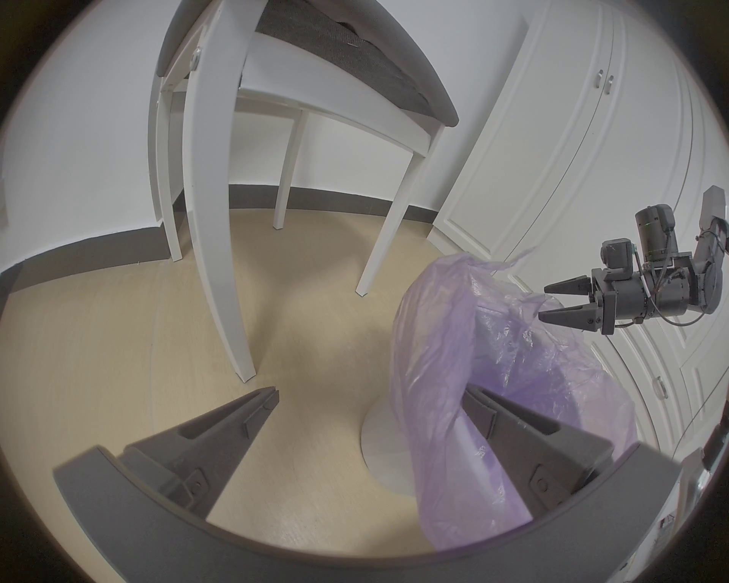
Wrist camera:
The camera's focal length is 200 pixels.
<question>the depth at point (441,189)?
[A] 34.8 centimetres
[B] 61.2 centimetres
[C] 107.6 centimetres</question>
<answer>[C]</answer>
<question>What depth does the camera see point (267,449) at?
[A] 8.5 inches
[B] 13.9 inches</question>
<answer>[A]</answer>
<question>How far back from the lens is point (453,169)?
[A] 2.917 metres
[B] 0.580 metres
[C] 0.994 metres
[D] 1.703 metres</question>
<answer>[C]</answer>
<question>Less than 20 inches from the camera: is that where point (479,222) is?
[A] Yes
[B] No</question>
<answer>[B]</answer>
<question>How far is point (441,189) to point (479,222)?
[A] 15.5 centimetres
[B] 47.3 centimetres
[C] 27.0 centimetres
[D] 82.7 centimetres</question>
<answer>[B]</answer>
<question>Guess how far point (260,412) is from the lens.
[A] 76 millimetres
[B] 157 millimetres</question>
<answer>[A]</answer>
